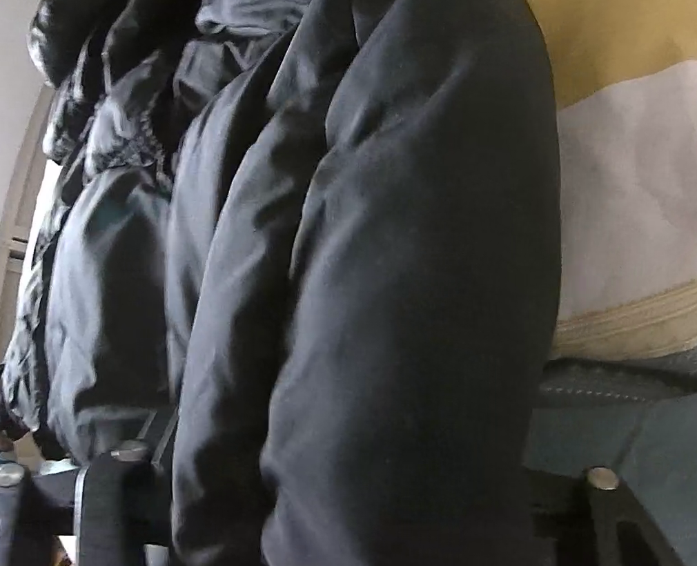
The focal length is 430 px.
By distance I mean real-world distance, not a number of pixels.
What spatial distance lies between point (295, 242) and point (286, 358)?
22 millimetres

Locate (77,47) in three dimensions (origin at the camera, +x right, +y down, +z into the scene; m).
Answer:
(-0.194, -0.171, 0.229)

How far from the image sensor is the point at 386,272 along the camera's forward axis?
6.7cm

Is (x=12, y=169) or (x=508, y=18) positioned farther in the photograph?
(x=12, y=169)

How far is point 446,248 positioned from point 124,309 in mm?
132

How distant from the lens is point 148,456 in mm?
78

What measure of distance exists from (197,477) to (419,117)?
76 mm

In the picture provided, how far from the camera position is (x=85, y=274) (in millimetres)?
163

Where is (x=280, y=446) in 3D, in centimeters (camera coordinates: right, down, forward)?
(-1.1, 2.7, 6.6)

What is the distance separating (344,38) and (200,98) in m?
0.099

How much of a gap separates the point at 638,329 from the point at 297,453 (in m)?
0.086

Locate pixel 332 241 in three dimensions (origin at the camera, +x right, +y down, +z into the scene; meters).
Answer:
(-0.003, -0.007, 0.073)

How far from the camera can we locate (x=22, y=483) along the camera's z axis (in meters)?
0.060

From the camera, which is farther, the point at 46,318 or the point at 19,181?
the point at 19,181

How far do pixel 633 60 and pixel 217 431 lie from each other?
0.452ft

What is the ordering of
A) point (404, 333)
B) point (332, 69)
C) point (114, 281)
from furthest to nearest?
point (114, 281) > point (332, 69) > point (404, 333)

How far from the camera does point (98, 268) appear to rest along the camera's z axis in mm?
158

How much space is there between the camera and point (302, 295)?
7.5cm

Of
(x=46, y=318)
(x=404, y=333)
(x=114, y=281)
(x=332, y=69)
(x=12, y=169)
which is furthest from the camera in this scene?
(x=12, y=169)

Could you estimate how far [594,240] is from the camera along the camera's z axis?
3.85 inches

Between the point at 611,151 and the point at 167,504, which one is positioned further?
the point at 611,151

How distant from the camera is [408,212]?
6.9 cm

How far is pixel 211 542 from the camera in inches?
2.52
